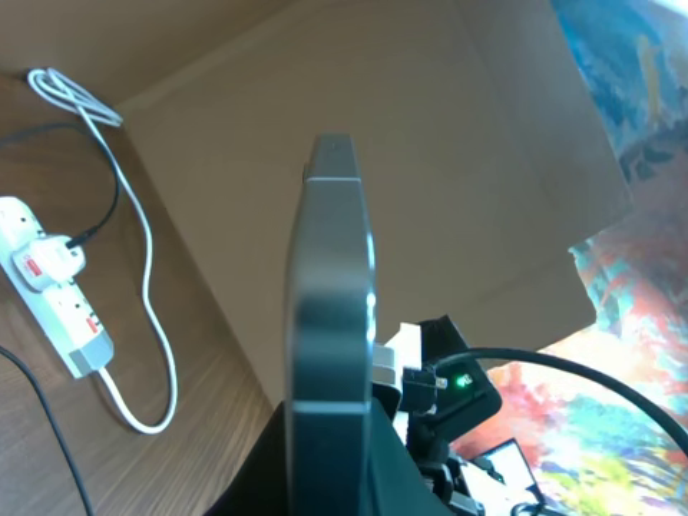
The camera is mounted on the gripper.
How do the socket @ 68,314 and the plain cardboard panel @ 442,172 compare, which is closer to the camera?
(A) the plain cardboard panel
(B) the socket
B
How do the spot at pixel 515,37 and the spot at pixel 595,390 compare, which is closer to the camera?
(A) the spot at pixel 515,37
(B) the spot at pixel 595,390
A
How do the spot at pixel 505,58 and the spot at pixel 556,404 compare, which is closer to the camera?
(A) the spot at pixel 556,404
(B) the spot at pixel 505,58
B
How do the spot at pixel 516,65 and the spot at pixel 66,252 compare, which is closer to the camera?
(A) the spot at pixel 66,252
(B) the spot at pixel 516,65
A
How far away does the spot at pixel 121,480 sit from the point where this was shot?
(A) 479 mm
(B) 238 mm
A
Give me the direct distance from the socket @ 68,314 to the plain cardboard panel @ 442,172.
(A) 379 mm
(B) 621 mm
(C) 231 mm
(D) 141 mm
B
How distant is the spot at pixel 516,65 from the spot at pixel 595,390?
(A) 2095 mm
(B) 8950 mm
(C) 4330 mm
A
